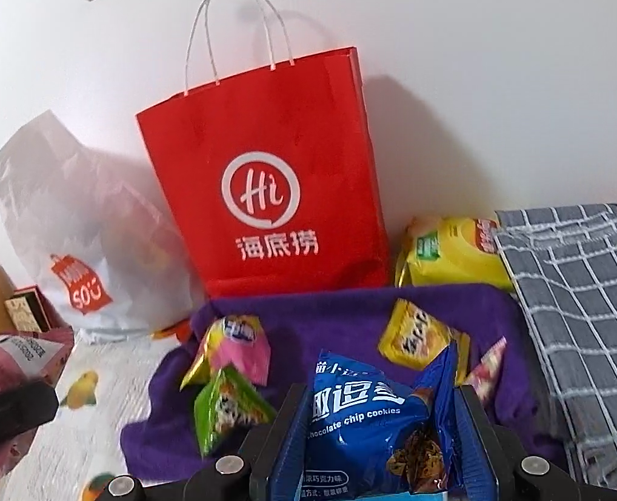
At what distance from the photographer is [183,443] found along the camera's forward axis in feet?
0.974

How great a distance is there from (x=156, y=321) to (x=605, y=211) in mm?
590

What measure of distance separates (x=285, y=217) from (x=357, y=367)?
0.280 meters

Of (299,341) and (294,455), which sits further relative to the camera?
(299,341)

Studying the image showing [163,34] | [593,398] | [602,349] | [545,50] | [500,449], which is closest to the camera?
[500,449]

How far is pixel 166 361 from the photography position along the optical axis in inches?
14.25

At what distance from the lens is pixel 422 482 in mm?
92

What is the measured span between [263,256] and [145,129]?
194 mm

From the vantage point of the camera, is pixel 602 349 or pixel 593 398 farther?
pixel 602 349

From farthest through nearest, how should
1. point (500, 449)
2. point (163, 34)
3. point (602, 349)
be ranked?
point (163, 34) > point (602, 349) > point (500, 449)

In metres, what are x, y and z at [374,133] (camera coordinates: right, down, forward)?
(0.076, -0.144, 0.436)

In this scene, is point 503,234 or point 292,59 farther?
point 292,59

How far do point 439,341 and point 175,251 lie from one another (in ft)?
1.117

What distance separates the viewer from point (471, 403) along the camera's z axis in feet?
0.300

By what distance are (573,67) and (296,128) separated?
338 mm

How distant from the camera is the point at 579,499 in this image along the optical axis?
0.153 feet

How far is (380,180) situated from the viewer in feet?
1.523

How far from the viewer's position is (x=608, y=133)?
1.159 feet

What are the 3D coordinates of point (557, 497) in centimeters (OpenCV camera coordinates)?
(4.7, 4.8, 4.9)

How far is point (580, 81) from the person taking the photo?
0.334 metres

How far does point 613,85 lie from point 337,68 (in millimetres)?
353

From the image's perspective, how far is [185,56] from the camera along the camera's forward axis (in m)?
0.421

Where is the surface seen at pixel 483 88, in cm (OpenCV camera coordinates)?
(19.4, -19.8, 37.7)
